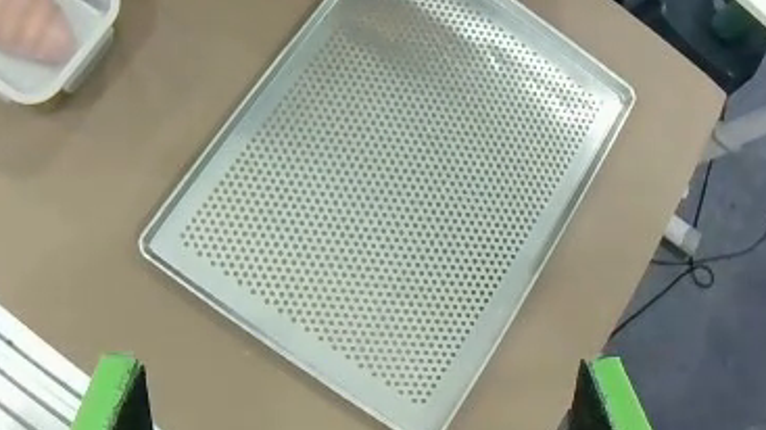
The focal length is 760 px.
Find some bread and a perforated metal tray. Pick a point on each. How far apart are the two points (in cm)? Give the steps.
Bread: at (11, 5), depth ≈ 63.9 cm
Perforated metal tray: at (372, 216), depth ≈ 66.4 cm
Gap across the image ≈ 38.5 cm
Depth gap = 66.4 - 63.9 = 2.5 cm
Distance = √(gap across the image² + depth gap²) = √(38.5² + 2.5²) = 38.6 cm
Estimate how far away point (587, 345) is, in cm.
67.3
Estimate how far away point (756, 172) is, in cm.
178.1
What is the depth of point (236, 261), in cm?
63.4
